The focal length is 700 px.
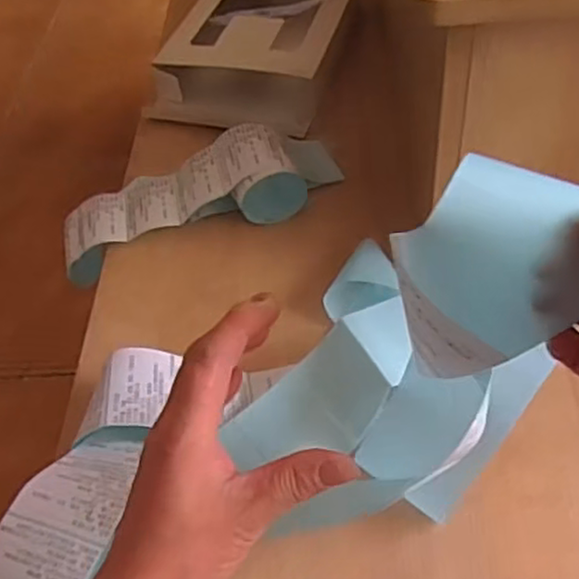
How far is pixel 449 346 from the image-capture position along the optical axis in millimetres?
326

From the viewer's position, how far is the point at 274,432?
55.6 centimetres

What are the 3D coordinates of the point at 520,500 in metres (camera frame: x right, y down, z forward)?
(0.176, 0.161, 0.531)

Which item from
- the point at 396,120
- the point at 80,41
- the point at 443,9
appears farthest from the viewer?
the point at 80,41

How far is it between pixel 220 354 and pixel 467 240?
0.397 ft

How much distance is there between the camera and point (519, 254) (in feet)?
0.885

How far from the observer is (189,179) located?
0.766 metres

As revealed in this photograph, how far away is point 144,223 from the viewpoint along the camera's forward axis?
0.756 meters

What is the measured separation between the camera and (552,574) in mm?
493

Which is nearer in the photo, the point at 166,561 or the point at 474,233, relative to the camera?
the point at 474,233

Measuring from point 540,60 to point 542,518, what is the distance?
0.335 meters

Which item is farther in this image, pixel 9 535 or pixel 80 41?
pixel 80 41

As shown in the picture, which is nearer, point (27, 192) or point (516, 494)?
point (516, 494)

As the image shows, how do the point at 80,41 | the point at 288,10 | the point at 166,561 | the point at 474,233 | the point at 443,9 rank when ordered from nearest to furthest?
the point at 474,233 < the point at 166,561 < the point at 443,9 < the point at 288,10 < the point at 80,41

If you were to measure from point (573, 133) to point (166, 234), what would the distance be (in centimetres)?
41.3

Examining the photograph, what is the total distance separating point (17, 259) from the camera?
138.6cm

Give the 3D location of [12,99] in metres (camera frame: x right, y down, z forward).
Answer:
(-0.700, -0.480, 1.806)

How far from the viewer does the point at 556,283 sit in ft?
0.902

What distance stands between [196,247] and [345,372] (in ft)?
0.852

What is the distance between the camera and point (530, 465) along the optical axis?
21.55 inches

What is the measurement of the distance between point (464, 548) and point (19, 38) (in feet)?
6.307

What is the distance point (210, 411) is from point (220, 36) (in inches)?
28.17

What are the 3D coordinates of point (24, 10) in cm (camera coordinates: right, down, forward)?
(-76.2, -80.4, 206.0)
